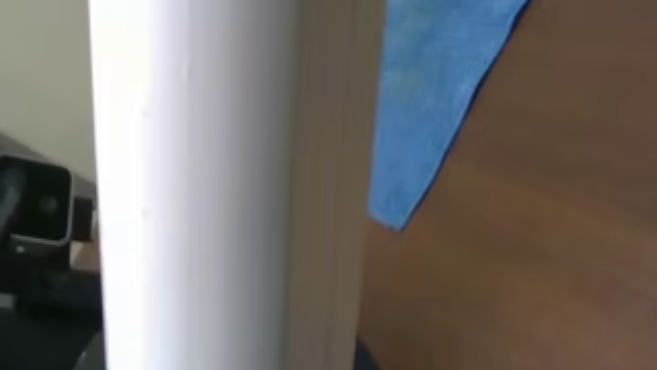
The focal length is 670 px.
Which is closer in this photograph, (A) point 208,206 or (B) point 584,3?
(A) point 208,206

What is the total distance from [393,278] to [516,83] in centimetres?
15.7

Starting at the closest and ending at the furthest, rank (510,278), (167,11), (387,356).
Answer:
(167,11) < (510,278) < (387,356)

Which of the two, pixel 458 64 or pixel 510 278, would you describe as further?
pixel 458 64

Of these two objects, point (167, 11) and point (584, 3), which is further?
point (584, 3)

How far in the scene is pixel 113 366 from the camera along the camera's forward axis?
0.066 meters

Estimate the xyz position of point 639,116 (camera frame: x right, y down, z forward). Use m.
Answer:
(0.171, -0.040, 0.406)

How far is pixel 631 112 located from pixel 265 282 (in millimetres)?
394

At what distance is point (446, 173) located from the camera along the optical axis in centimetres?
48.6

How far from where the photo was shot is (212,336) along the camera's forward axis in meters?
0.061

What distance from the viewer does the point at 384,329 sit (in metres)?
0.461

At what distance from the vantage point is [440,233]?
0.465 m

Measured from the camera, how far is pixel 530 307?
0.398 m

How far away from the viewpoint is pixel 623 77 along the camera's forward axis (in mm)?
424

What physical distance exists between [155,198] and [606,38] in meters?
0.439

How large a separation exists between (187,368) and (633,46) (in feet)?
1.399

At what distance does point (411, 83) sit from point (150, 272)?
0.506m

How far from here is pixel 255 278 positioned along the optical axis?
6.0cm

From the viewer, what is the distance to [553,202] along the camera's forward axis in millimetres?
418

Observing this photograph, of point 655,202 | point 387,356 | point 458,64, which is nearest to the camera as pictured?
point 655,202

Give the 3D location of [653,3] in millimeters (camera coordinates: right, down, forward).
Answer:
(193, -111, 433)

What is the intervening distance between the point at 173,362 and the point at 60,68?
173.5 cm

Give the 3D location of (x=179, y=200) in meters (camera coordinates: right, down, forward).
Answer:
(-0.013, 0.001, 0.057)
